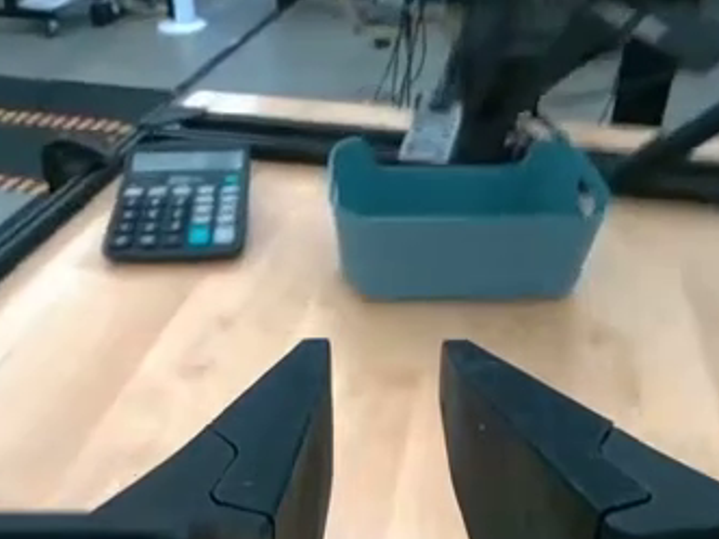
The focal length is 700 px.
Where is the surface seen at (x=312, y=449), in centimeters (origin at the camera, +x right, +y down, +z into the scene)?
(-0.5, 2.0, 7.8)

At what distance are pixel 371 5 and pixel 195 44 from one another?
4.391 feet

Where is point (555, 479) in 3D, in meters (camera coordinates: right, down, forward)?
(0.019, 0.021, 0.071)

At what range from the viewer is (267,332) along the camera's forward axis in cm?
51.2

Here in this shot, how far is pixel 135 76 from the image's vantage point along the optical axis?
3.561 meters

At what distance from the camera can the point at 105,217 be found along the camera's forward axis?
2.120 ft

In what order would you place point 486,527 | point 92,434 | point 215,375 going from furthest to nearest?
point 215,375 → point 92,434 → point 486,527

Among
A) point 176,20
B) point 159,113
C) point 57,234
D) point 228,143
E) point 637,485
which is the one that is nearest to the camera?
point 637,485

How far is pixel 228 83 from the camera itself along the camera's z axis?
136.43 inches

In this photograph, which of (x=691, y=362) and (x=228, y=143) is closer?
(x=691, y=362)

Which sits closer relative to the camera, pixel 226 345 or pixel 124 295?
pixel 226 345

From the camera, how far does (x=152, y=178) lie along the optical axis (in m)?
0.647

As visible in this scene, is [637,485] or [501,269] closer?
[637,485]

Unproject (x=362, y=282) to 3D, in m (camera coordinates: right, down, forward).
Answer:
(0.002, 0.010, 0.532)

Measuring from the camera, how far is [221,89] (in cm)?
341.1

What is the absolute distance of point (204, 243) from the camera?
0.582 meters

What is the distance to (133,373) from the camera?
47.3 centimetres

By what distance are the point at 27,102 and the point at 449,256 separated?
3.300m

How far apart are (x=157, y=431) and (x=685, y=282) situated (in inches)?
16.39

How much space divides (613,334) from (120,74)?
11.681ft

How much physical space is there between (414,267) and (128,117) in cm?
289.7

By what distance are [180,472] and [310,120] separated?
2.565 feet

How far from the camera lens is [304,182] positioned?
27.82 inches
